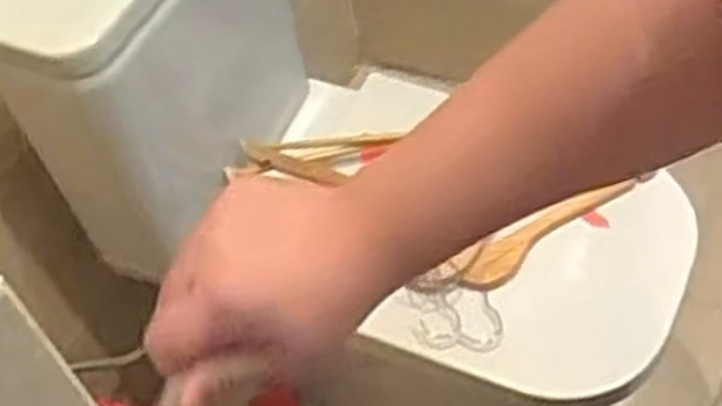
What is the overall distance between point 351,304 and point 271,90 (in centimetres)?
106.0

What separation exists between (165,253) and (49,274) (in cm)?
13.8

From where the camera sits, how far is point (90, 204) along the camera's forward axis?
1.241m

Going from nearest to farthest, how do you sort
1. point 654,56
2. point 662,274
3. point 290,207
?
point 654,56
point 290,207
point 662,274

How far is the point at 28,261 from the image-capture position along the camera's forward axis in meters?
1.272

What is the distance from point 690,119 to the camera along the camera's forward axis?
1.535 ft

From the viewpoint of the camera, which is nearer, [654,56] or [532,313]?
[654,56]

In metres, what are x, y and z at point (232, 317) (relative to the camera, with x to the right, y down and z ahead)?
(-0.057, 0.051, 0.479)

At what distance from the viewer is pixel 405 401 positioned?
1571mm

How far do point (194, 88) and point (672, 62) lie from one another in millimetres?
1064

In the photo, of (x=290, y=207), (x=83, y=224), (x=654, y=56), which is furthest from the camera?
(x=83, y=224)

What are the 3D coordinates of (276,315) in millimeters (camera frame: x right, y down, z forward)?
(-38, 51, 487)

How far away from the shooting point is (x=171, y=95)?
142.3cm

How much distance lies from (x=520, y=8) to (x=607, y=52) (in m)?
1.750

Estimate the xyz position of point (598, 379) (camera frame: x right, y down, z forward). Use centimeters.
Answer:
(24.8, 18.3, 109.9)

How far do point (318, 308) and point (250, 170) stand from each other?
0.820m

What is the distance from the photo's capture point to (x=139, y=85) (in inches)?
54.02

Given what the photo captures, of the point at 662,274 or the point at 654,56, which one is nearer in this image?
the point at 654,56

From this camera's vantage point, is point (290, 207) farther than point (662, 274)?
No

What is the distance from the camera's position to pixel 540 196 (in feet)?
1.623

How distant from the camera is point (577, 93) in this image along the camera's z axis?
46.3 centimetres

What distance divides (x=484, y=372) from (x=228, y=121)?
1.886ft

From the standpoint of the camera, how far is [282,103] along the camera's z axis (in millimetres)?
1552
